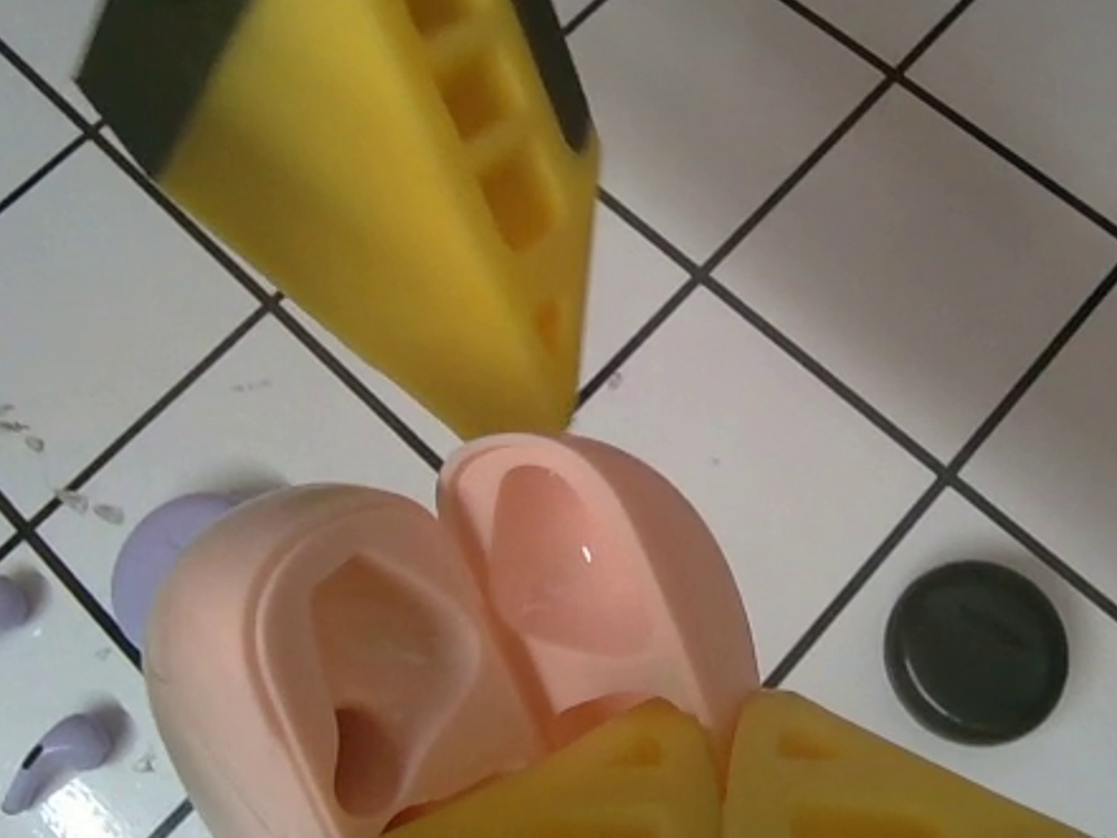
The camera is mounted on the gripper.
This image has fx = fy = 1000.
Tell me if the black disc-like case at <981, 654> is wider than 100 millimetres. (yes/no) no
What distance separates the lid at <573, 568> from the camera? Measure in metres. 0.087 metres
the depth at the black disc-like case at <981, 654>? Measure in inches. 10.5 inches
